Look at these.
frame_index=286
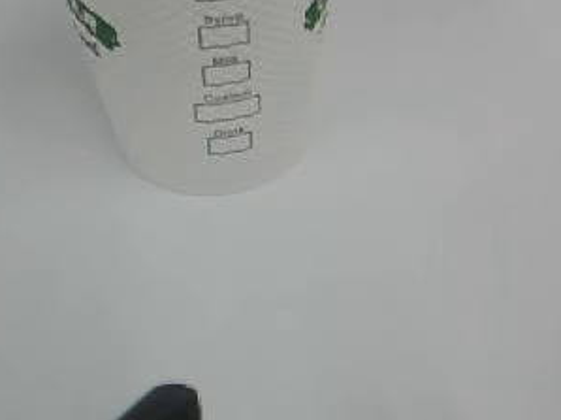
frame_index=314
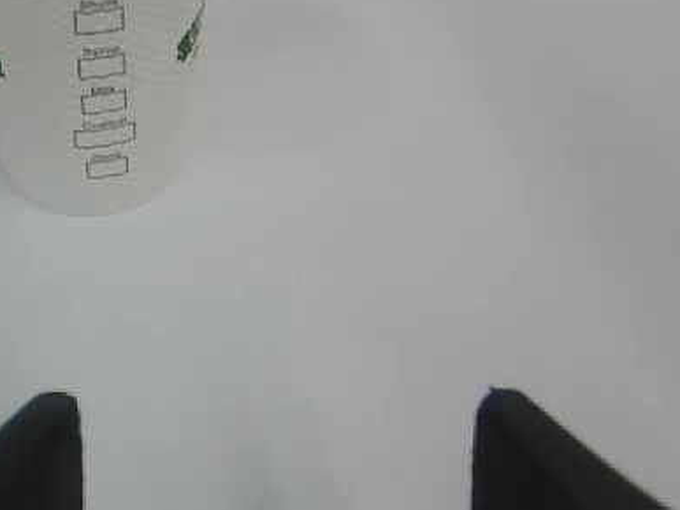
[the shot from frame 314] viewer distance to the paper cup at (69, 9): 19.5 centimeters
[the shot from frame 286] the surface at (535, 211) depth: 26.3 centimeters
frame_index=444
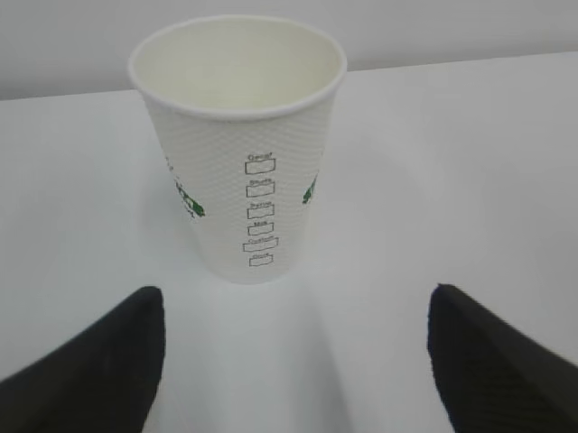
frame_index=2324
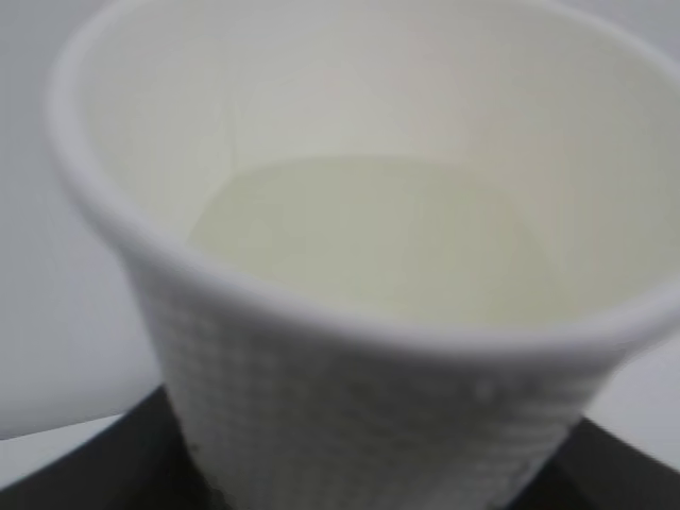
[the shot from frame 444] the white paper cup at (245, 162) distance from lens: 16.7 centimeters
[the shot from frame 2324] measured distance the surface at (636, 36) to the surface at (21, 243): 36.0 centimeters
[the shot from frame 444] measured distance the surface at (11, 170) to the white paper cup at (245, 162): 21.7 centimeters
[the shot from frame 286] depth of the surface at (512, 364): 22.7 centimeters
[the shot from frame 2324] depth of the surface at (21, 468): 30.2 centimeters
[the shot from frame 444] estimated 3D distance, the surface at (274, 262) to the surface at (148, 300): 12.6 centimeters
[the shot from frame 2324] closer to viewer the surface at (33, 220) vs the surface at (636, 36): The surface at (33, 220)
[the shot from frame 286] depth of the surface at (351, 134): 28.7 centimeters
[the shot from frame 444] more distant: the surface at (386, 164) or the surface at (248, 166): The surface at (386, 164)
